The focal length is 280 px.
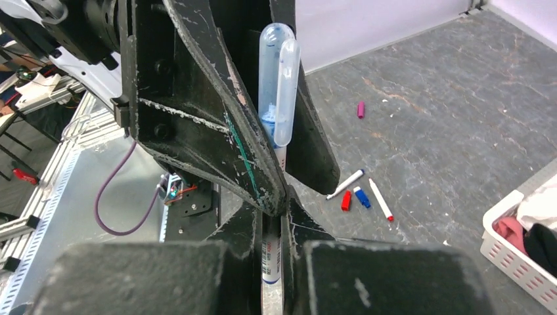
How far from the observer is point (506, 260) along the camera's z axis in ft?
1.084

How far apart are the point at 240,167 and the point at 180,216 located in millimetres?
514

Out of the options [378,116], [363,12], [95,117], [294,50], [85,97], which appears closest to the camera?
[294,50]

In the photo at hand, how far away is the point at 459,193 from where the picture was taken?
0.433 metres

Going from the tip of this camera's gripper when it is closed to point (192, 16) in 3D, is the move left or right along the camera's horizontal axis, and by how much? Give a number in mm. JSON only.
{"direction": "left", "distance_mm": 29}

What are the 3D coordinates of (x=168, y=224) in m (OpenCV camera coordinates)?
(-0.220, 0.135, 0.574)

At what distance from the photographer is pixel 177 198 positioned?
0.603m

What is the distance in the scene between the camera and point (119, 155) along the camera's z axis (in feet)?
2.579

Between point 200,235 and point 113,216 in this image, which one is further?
point 113,216

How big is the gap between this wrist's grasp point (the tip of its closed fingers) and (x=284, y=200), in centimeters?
4.5

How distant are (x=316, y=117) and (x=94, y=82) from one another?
1.396ft

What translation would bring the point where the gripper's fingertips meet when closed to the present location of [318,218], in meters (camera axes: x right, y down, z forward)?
(0.073, 0.086, 0.336)

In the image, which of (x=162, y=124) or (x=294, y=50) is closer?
(x=294, y=50)

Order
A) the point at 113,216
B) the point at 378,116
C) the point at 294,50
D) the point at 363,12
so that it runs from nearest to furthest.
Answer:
1. the point at 294,50
2. the point at 378,116
3. the point at 113,216
4. the point at 363,12

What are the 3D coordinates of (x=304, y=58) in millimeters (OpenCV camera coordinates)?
(77, -281, 792)

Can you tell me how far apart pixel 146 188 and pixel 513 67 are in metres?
0.813

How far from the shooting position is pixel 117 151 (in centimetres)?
80.1

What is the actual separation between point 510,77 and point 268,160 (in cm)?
63.9

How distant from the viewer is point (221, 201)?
1.885 ft

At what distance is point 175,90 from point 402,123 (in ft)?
1.667

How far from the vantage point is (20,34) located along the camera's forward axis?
36.6 centimetres

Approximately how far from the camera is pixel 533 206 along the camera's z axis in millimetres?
321

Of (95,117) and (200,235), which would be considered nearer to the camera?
(200,235)

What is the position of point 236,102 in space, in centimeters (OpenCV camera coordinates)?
(-1.5, -2.0, 10.3)

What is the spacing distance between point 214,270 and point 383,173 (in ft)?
1.643

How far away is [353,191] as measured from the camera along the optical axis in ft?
1.617

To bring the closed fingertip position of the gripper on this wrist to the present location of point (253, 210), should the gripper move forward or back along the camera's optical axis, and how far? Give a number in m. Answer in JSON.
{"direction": "back", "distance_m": 0.043}
